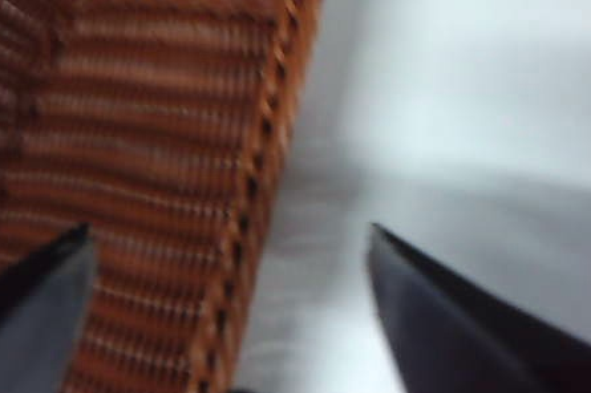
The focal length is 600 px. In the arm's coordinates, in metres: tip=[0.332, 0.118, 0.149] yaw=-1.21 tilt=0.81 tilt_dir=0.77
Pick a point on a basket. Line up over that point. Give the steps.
Basket: pixel (142, 113)
Spot straight below the gripper: (345, 290)
Offset right in the picture ≈ -0.096 m
Offset up in the picture ≈ 0.086 m
Picture right, in the arm's axes = (cos(yaw), sin(yaw)) = (cos(-1.21), sin(-1.21)) = (0.353, -0.936)
Picture up, in the arm's axes = (-sin(yaw), cos(yaw)) = (0.936, 0.353)
Move = offset right × picture right + offset up × picture up = -0.096 × (0.353, -0.936) + 0.086 × (0.936, 0.353) = (0.047, 0.120) m
Goal = tip + move = (0.332, 0.118) + (0.047, 0.120) = (0.379, 0.238) m
Length of the move = √(0.047² + 0.120²) = 0.129 m
Lined up to begin with (within 0.02 m)? 0.129 ≥ 0.02, so no
